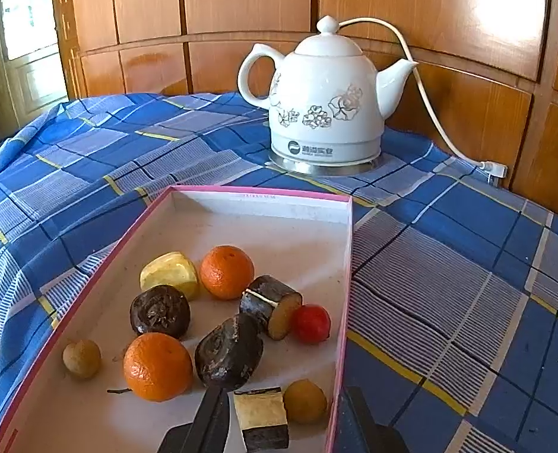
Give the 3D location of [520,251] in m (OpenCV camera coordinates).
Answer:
(0.257, 0.014, 0.328)

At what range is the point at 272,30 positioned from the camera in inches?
25.37

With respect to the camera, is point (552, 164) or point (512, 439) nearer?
point (512, 439)

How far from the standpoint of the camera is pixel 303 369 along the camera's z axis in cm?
21.4

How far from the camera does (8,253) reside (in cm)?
32.7

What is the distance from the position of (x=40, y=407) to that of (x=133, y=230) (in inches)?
6.78

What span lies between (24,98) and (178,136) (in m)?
4.139

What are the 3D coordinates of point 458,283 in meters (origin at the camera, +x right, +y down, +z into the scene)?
(0.155, 0.044, 0.286)

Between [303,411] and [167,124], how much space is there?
0.631 metres

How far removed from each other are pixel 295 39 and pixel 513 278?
0.553 m

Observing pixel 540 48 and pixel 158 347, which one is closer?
pixel 158 347

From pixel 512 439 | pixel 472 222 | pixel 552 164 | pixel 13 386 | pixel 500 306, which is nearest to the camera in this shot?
pixel 512 439

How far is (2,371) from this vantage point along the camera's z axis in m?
0.224

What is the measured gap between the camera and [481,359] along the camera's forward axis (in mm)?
222

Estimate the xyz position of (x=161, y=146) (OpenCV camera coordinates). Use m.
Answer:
(-0.189, -0.136, 0.567)

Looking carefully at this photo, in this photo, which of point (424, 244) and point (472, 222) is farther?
point (472, 222)

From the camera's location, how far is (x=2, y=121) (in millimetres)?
3176

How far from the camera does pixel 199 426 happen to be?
0.085 metres

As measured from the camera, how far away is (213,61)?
0.784 metres

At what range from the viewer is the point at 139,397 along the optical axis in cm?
18.3

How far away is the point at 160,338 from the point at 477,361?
0.709ft

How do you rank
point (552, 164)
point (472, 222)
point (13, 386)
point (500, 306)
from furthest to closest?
point (552, 164)
point (472, 222)
point (500, 306)
point (13, 386)

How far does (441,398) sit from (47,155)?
0.769 meters
